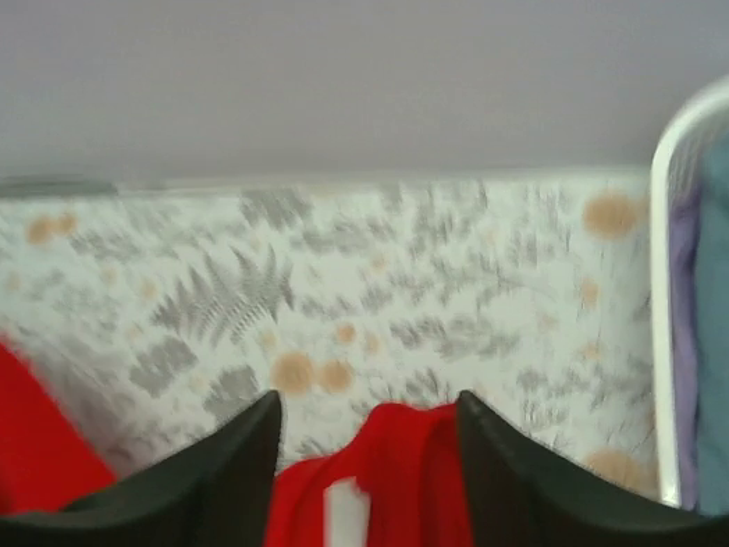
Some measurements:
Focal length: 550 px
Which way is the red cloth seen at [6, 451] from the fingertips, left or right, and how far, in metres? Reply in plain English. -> The lateral offset of the red cloth seen at [6, 451] from the gripper fingertips is 0.283 m left.
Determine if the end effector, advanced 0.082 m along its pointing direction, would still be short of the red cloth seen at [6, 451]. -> Yep
